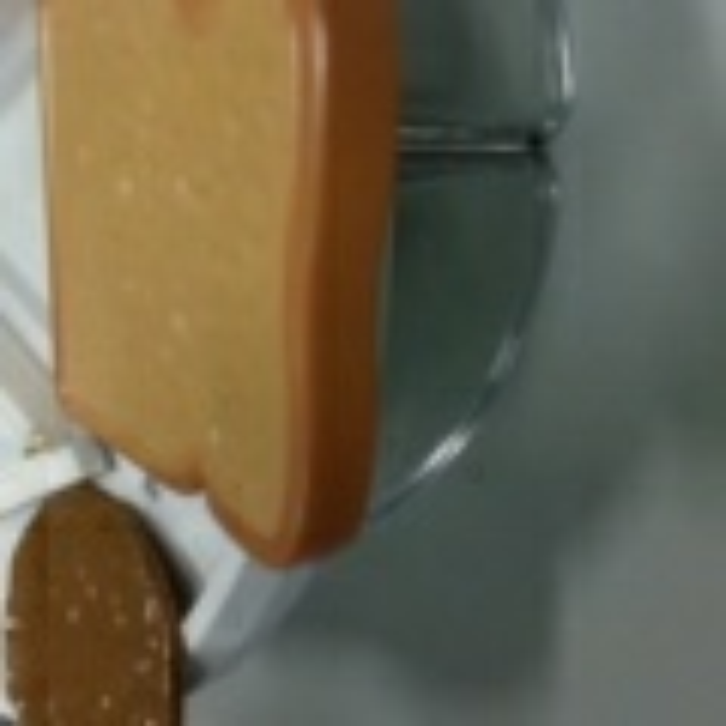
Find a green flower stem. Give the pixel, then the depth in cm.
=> not in view
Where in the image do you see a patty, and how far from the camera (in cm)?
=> (93, 620), 19.5 cm
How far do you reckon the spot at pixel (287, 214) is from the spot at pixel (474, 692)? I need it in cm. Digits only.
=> 12.5
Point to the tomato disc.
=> no tomato disc visible
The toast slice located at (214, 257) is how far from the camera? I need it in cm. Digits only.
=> 12.9
